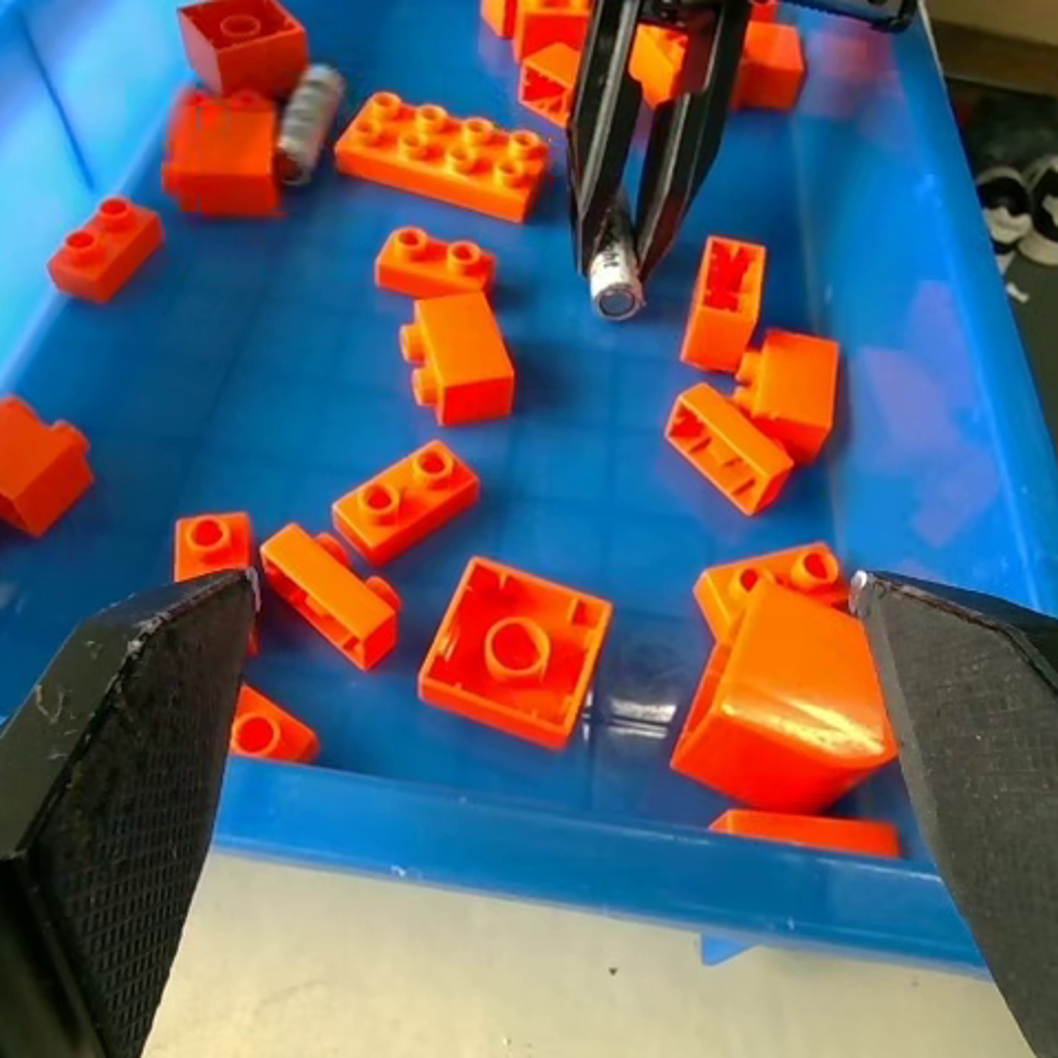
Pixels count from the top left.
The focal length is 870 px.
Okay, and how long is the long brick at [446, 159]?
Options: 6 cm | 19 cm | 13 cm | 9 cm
6 cm

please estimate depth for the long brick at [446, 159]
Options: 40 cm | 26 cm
26 cm

